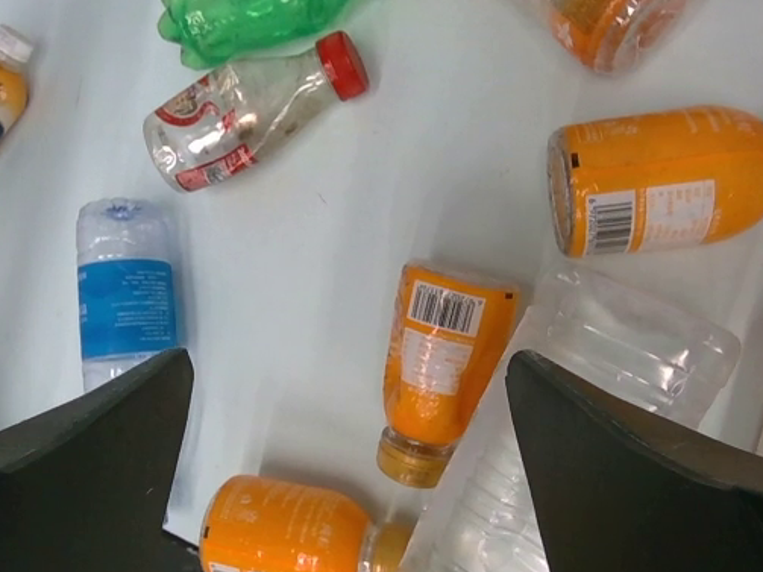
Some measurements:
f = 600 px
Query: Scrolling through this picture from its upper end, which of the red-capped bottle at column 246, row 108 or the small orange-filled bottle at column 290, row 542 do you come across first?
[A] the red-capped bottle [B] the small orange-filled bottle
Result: [A]
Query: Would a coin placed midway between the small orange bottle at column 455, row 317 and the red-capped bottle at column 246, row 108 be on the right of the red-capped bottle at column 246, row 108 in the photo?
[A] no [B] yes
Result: [B]
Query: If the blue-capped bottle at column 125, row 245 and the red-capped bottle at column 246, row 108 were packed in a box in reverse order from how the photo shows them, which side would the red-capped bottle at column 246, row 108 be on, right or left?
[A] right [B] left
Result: [B]
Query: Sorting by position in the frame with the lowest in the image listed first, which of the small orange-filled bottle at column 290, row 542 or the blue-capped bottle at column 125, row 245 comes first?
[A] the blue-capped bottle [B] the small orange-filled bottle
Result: [B]
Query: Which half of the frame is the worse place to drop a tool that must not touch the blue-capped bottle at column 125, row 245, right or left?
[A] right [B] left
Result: [B]
